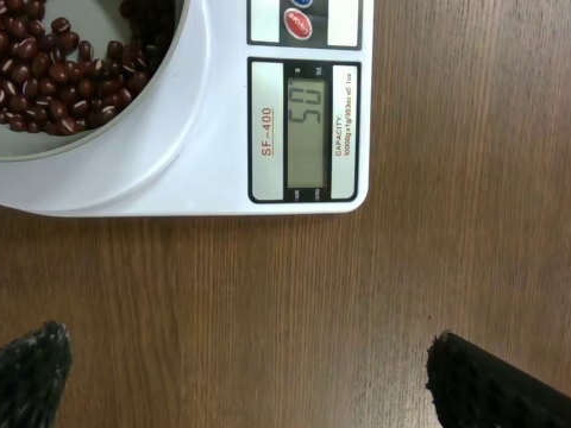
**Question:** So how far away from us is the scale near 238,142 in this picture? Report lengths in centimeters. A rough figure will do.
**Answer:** 18 cm or so.

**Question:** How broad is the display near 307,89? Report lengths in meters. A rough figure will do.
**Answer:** I'd say 0.02 m.

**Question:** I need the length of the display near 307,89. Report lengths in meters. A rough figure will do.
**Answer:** I'd say 0.05 m.

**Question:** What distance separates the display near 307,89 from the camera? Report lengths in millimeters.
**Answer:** The depth is 186 mm.

